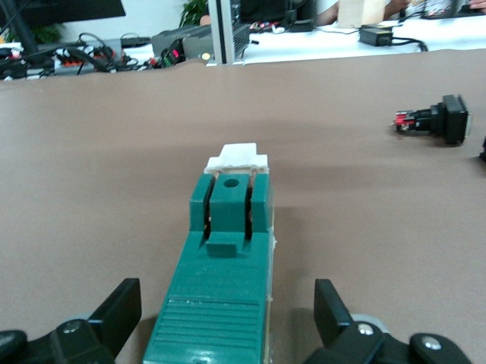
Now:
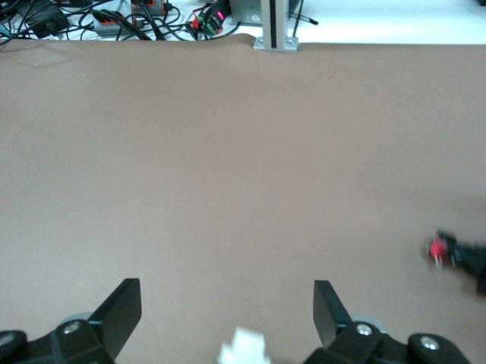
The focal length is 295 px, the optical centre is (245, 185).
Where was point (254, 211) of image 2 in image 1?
[224, 131]
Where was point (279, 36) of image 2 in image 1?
[227, 54]
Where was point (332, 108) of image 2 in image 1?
[281, 83]
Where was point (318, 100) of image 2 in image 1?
[268, 81]
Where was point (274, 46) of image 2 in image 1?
[225, 62]
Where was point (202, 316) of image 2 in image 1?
[176, 195]
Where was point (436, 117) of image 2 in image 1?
[367, 79]
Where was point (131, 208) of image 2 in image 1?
[89, 146]
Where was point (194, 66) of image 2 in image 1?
[154, 78]
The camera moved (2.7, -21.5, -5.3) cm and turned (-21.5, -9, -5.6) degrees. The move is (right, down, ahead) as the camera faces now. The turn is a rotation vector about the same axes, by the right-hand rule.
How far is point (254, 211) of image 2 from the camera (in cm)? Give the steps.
Match in image 1: (224, 131)
Lens distortion: small
Without the rotation = (224, 131) rotated by (21.5, 9, 5.6) degrees = (284, 1)
Disparity in y = 1 - 211 = -210 px
Pixels from centre = 1 - 185 = -184 px
Depth = (focal length * move down - pixels from centre * move ahead) / disparity = (295 * (-21.5) - (-184) * (-5.3)) / (-210) = (-6342.5 - 975.2) / (-210) = -7317.7 / (-210) = 34.8 cm
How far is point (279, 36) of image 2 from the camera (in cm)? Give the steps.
Match in image 1: (227, 54)
Lens distortion: small
Without the rotation = (227, 54) rotated by (21.5, 9, 5.6) degrees = (299, -115)
Disparity in y = -115 - 36 = -151 px
Pixels from centre = -115 - 185 = -300 px
Depth = (focal length * move down - pixels from centre * move ahead) / disparity = (295 * (-21.5) - (-300) * (-5.3)) / (-151) = (-6342.5 - 1590) / (-151) = -7932.5 / (-151) = 52.5 cm
